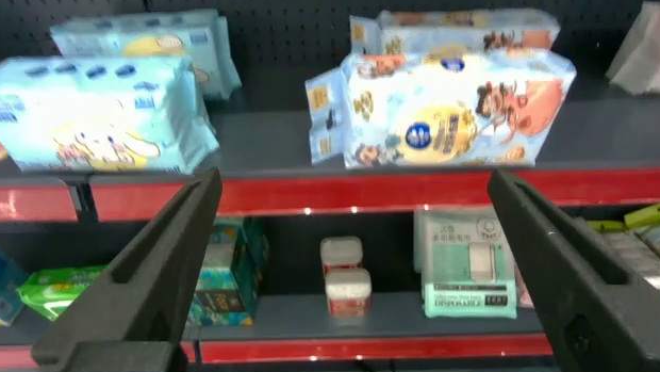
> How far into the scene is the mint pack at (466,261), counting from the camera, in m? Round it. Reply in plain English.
In camera coordinates, the mint pack at (466,261) has a depth of 0.68 m.
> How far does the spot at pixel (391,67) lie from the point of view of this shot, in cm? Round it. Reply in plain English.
The z-distance from the camera to the spot at pixel (391,67) is 34 cm.
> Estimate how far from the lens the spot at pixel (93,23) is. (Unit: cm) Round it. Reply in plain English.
The z-distance from the camera to the spot at pixel (93,23) is 48 cm.
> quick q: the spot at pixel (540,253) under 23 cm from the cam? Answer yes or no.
Yes
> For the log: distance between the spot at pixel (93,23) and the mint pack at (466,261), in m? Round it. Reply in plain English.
The 3D distance between the spot at pixel (93,23) and the mint pack at (466,261) comes to 0.72 m.
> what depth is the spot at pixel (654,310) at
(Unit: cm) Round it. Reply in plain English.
The distance from the camera to the spot at pixel (654,310) is 7 cm.
